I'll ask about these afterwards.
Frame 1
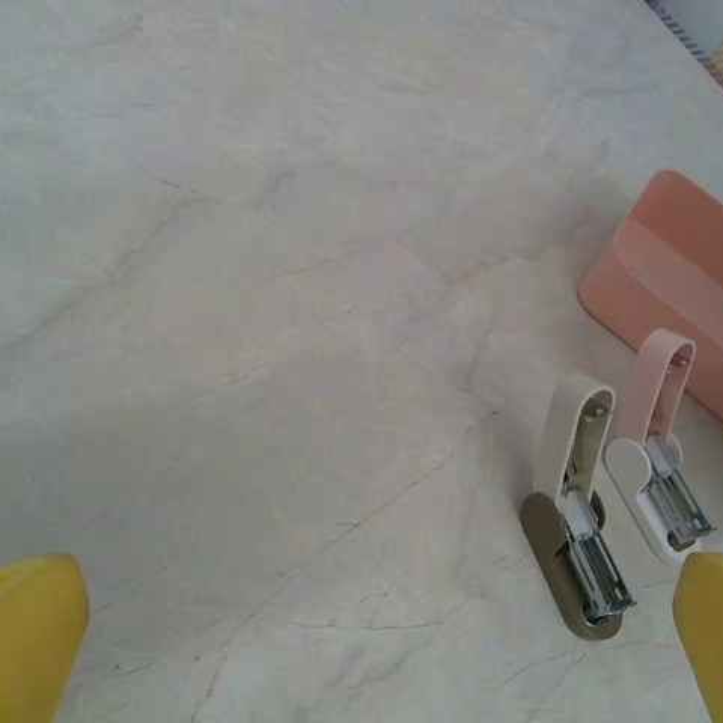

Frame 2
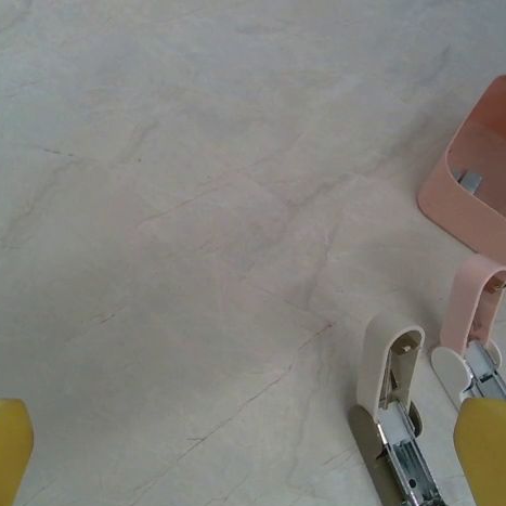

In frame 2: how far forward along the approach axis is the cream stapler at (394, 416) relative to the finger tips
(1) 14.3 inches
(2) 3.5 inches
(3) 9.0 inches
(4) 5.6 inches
(2) 3.5 inches
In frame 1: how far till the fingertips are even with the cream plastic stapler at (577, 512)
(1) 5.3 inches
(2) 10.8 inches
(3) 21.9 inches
(1) 5.3 inches
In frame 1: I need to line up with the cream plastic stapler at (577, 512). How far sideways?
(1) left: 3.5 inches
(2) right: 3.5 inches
(2) right: 3.5 inches
